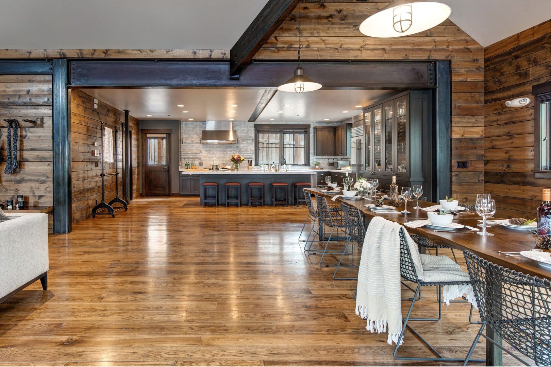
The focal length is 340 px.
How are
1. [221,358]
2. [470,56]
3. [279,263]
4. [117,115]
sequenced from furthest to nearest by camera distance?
[117,115]
[470,56]
[279,263]
[221,358]

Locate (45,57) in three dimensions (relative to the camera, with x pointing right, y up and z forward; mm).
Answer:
(-3618, 1979, 5320)

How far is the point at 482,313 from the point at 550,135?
12.6ft

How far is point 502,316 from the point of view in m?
1.41

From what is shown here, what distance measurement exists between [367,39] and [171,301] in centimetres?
476

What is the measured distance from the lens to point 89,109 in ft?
23.1

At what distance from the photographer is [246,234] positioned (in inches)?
214

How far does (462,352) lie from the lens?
203cm

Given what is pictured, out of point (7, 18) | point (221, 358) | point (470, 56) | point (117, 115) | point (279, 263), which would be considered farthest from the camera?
point (117, 115)

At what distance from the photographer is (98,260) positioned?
3951 mm

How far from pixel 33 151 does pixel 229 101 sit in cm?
396

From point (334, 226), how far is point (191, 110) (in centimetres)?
678

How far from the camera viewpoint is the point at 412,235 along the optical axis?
11.0ft

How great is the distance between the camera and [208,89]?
653 centimetres

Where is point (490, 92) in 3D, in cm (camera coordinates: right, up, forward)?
(332, 140, 521)

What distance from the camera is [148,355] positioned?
1.97 m

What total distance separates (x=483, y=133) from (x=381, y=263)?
4453 mm

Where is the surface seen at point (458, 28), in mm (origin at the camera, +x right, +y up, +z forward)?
(2886, 2446, 5324)

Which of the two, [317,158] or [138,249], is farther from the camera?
[317,158]

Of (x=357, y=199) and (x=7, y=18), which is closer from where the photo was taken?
(x=357, y=199)

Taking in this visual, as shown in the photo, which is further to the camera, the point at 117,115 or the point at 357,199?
the point at 117,115

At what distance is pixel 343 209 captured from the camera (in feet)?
10.9

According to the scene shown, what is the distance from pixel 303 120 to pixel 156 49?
6.88 m
